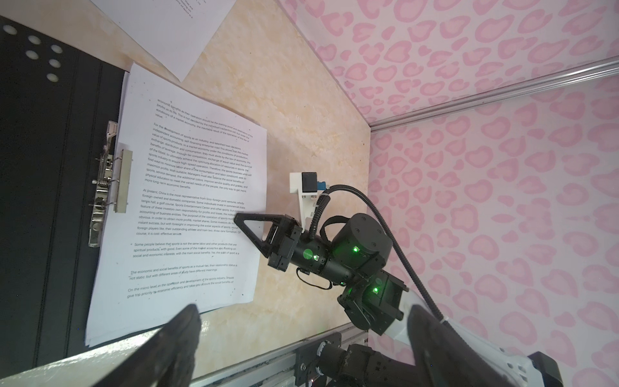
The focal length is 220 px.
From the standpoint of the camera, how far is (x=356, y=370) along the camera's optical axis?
44.5cm

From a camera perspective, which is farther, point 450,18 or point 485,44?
point 485,44

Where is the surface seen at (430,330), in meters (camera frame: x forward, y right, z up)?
(0.079, 0.047, -0.047)

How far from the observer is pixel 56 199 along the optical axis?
0.720 ft

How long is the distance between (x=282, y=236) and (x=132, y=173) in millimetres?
209

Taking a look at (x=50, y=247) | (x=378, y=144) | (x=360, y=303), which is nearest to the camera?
(x=50, y=247)

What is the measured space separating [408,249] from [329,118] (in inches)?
20.76

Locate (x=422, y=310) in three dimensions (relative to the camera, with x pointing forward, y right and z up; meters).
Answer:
(0.089, 0.050, -0.045)

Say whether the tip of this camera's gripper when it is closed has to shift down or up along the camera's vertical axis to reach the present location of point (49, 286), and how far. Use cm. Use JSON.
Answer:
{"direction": "down", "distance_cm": 3.5}

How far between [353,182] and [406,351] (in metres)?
0.553

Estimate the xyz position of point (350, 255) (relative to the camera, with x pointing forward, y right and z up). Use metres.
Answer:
(0.296, 0.067, -0.079)

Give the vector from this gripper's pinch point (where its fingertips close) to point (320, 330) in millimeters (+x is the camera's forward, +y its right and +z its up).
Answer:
(475, 51, -287)

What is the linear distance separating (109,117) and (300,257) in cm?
29.7

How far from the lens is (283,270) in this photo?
0.310m

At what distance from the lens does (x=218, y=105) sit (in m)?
0.368

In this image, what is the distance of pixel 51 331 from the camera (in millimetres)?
213

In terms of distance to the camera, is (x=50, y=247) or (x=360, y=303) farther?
(x=360, y=303)

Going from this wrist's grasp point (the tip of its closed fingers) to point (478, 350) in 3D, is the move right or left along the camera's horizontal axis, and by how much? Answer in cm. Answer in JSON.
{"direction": "right", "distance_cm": 24.4}

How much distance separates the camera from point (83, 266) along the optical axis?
0.761 feet

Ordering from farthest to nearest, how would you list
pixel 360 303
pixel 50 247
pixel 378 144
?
pixel 378 144 → pixel 360 303 → pixel 50 247

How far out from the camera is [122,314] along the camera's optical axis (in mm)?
255

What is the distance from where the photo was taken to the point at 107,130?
25.0 centimetres

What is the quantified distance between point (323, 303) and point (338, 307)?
0.090 metres

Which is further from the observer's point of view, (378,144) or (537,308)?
(378,144)

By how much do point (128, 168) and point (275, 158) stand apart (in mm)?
268

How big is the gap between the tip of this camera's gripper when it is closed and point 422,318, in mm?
49

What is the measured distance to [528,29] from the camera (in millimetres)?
537
